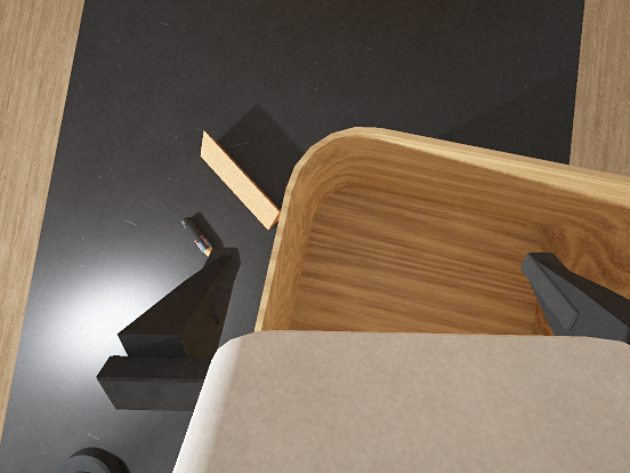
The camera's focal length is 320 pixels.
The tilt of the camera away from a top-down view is 3°.
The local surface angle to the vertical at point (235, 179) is 34°.
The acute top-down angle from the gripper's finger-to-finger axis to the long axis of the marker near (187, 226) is 50°.
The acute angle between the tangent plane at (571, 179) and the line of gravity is 0°.
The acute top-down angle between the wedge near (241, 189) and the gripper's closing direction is 46°.
